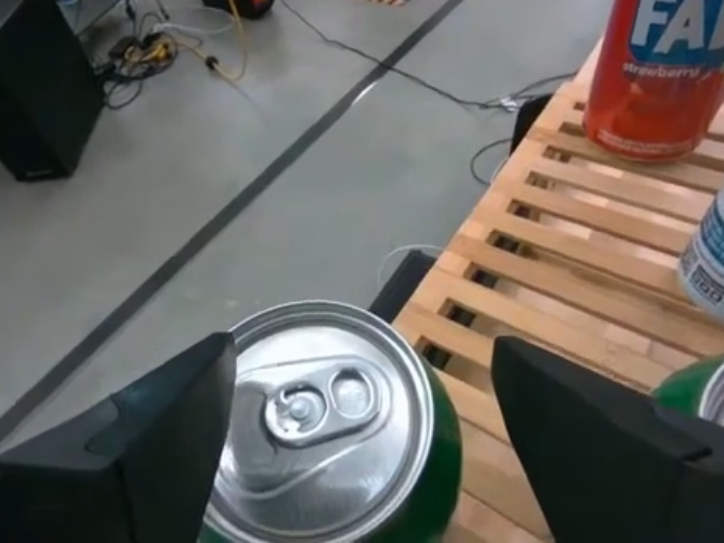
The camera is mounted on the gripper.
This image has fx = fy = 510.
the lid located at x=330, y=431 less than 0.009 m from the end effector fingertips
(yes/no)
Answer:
no
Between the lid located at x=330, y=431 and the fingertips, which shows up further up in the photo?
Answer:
The fingertips are further up in the photo.
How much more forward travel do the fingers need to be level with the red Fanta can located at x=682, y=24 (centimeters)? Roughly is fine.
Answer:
Something like 16 cm.
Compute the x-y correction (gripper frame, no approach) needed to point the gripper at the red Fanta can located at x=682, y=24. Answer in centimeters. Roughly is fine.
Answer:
It's 16 cm to the right and 8 cm up.
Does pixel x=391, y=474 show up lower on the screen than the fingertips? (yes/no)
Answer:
Yes.
